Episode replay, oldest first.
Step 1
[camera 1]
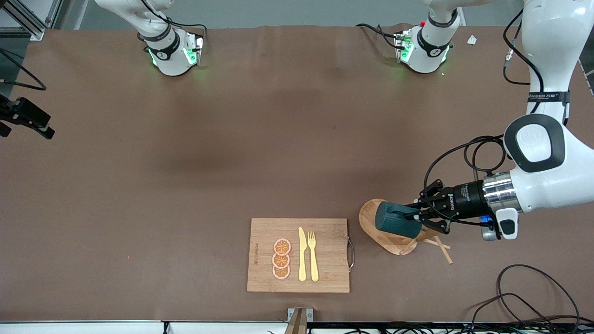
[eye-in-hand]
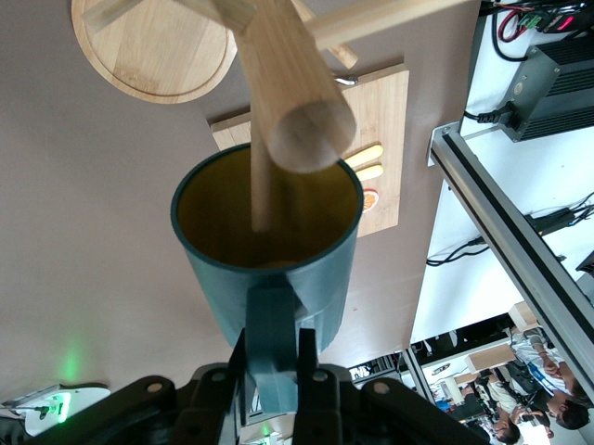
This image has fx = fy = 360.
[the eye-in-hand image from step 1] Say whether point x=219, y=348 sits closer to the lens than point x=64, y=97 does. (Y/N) N.
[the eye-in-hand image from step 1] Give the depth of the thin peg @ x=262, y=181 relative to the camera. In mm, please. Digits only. 152
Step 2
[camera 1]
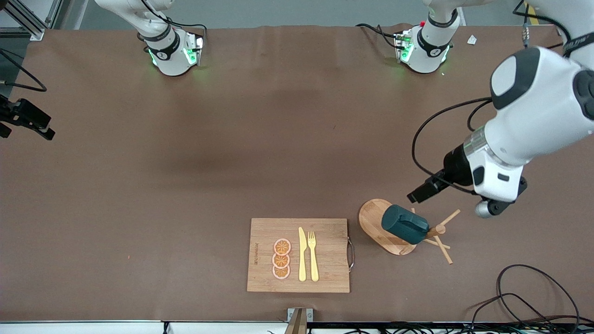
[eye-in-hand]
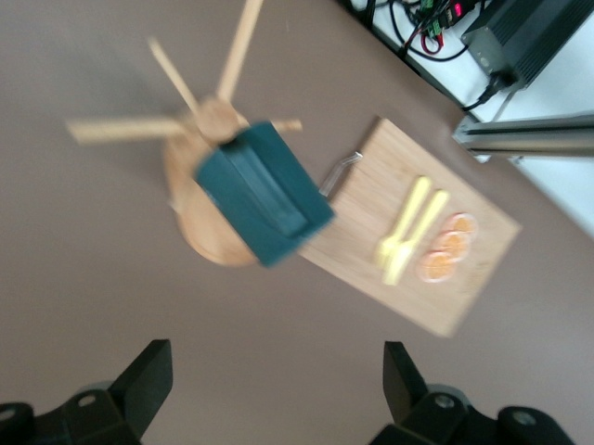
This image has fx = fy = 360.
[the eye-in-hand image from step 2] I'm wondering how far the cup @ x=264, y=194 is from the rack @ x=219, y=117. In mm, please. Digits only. 53
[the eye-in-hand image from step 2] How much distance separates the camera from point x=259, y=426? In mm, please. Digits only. 601
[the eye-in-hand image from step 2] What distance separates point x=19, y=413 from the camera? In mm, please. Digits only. 98
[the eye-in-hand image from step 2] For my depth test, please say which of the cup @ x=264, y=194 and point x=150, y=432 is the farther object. point x=150, y=432
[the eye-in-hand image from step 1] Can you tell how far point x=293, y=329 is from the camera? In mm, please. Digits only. 131
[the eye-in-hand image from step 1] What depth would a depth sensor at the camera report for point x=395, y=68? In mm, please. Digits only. 413
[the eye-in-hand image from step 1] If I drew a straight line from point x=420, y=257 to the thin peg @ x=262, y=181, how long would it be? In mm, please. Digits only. 775
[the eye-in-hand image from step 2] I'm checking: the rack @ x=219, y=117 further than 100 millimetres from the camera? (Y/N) Y.
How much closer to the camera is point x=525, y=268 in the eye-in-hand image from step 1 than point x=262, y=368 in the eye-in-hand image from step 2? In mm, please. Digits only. 184
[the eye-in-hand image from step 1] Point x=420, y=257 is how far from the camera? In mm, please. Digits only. 859
